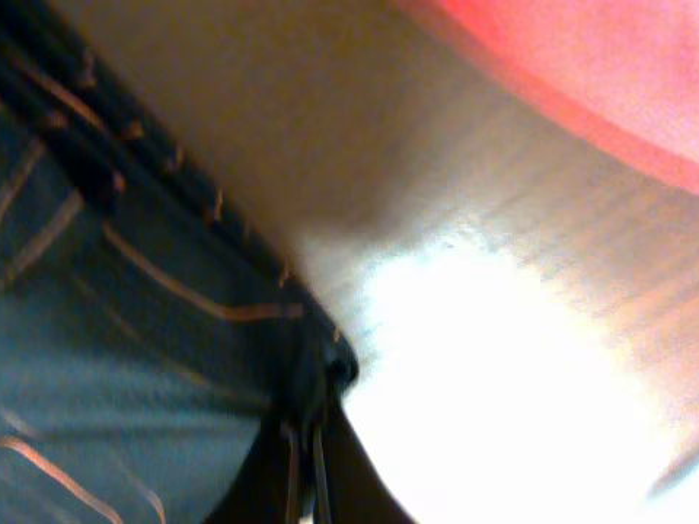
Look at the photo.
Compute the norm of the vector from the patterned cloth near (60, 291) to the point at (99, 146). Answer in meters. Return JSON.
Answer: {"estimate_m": 0.031}
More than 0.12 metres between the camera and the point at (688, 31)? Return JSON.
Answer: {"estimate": false}
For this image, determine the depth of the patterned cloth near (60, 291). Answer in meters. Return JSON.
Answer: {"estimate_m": 0.086}
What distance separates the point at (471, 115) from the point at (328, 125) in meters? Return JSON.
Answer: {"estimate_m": 0.022}
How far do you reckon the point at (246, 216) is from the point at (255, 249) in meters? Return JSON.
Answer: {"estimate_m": 0.006}
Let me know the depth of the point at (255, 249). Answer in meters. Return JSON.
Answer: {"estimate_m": 0.081}
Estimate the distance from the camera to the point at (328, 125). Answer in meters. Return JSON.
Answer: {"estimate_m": 0.073}
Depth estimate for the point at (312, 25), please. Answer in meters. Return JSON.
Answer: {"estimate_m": 0.067}
